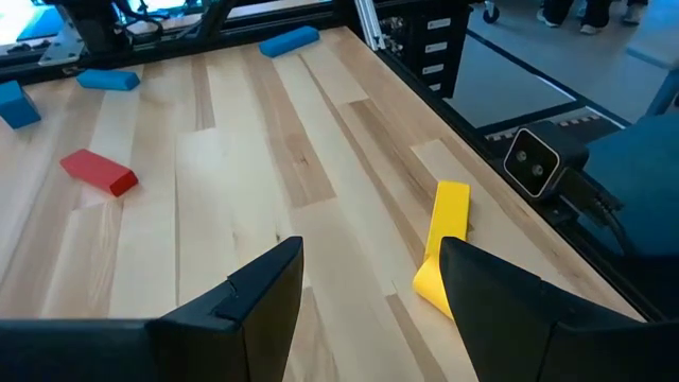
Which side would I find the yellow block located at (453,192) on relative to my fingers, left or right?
Right
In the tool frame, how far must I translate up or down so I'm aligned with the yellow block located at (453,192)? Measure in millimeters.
Down: 35 mm
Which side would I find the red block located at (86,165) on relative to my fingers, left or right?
Left
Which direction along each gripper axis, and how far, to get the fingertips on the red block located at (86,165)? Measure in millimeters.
Left: 250 mm, down: 27 mm, forward: 210 mm
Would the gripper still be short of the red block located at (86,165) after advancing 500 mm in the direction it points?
No
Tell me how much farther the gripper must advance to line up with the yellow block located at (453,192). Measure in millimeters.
156 mm
